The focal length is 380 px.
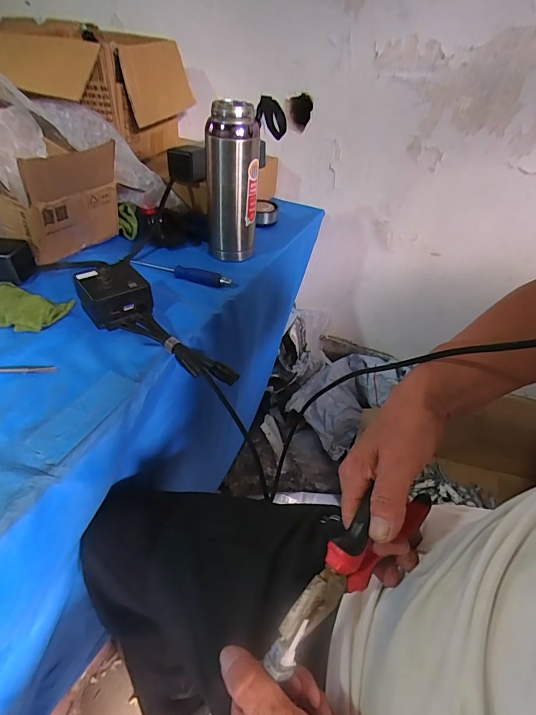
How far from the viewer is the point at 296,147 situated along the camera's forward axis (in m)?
0.814

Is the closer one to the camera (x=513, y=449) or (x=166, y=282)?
(x=166, y=282)

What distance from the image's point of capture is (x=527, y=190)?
2.248 feet

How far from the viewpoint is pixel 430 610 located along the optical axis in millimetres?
260

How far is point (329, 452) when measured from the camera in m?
0.973

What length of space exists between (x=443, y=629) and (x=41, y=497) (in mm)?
321

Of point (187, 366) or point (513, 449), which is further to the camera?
point (513, 449)

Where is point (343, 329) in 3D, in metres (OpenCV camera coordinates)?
(0.199, -0.073, 1.012)

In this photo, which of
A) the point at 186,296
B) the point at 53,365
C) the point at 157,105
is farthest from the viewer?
the point at 157,105

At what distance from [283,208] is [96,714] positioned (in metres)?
1.030

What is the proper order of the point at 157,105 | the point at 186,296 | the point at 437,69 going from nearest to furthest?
the point at 186,296, the point at 437,69, the point at 157,105

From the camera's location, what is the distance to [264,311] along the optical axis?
2.256ft

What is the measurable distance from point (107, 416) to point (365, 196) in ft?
2.243

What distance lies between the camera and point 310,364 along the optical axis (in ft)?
3.338

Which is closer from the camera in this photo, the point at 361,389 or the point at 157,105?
the point at 157,105

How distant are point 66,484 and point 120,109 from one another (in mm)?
627

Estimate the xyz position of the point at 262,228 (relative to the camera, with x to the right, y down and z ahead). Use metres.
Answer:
(-0.010, -0.246, 0.731)

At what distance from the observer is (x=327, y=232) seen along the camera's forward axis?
2.934ft

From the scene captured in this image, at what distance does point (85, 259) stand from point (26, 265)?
80 mm

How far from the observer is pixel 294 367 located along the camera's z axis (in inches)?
39.87

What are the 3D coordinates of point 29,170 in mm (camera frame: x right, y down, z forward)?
(-302, -236, 486)

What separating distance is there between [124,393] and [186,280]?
0.228 meters

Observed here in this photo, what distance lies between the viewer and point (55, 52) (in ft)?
2.008
